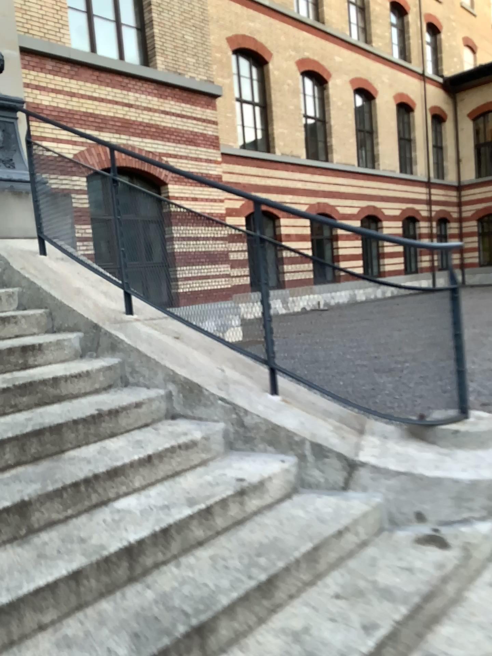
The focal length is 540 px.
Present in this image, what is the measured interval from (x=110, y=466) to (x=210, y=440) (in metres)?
0.50

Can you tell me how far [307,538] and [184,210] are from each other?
1.74 meters

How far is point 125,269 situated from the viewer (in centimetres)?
321

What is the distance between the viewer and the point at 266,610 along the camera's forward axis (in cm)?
171

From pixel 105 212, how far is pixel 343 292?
158 centimetres

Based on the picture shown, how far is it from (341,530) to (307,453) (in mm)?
396

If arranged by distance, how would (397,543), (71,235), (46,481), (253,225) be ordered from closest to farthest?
(46,481)
(397,543)
(253,225)
(71,235)

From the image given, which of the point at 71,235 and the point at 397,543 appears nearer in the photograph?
the point at 397,543

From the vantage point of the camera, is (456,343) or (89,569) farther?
(456,343)

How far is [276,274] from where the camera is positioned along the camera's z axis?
265cm

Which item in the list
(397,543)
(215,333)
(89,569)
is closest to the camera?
(89,569)

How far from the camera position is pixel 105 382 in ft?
8.99

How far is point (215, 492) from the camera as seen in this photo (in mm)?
2068

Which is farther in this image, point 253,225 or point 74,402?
point 253,225

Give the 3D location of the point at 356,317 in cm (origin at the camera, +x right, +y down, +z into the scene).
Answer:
(53, -1, 257)

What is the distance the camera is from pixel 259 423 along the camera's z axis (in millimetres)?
2445

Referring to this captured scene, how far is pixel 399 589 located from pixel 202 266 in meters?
1.75

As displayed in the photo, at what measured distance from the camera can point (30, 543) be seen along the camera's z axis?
1.75 metres

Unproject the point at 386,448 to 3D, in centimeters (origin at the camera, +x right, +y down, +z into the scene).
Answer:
(64, 57, 243)

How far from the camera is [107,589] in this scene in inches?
65.6

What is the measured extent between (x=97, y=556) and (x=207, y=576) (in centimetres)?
36

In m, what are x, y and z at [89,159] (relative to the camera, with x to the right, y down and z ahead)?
(-0.98, -1.02, 3.41)

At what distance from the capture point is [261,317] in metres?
2.70
